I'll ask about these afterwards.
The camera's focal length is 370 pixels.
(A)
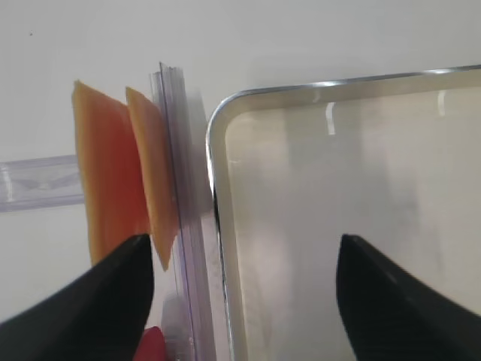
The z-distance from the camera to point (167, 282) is twenty-six centimetres.
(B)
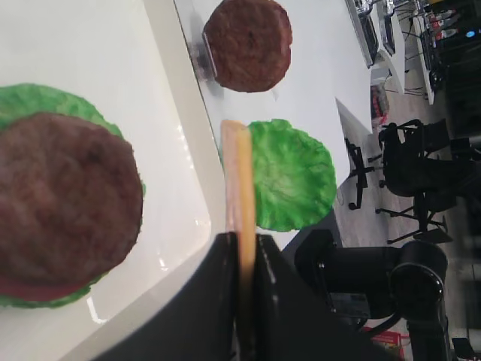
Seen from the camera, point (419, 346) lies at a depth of forty-seven centimetres.
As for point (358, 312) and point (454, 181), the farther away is point (454, 181).
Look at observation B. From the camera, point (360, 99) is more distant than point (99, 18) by seventy-six centimetres.
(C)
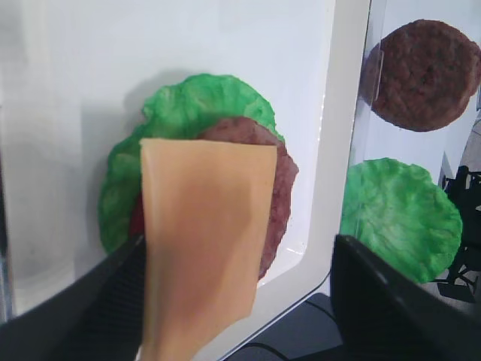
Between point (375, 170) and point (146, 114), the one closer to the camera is point (146, 114).
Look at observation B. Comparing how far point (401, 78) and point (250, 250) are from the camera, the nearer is point (250, 250).
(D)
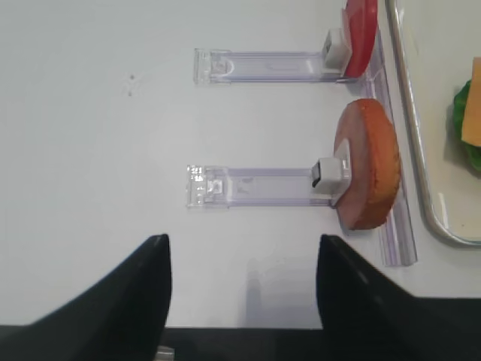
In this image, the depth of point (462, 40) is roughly thirty-seven centimetres.
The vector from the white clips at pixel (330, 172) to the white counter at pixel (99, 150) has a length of twenty-one centimetres.
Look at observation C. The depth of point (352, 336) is ten centimetres.
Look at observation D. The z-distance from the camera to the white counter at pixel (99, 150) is thirty-four centimetres.
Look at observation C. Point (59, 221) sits sixteen centimetres from the camera.
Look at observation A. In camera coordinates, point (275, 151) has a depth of twenty-six centimetres.
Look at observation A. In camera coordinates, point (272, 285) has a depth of twenty-six centimetres.
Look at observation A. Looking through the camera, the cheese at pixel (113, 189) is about eighteen centimetres away.
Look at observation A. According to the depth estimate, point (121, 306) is nine centimetres from the camera.
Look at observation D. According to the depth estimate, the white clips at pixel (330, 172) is twenty-eight centimetres from the camera.
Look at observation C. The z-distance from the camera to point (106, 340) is eight centimetres.
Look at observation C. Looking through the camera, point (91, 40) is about fifteen centimetres away.
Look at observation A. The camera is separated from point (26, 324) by seven centimetres.
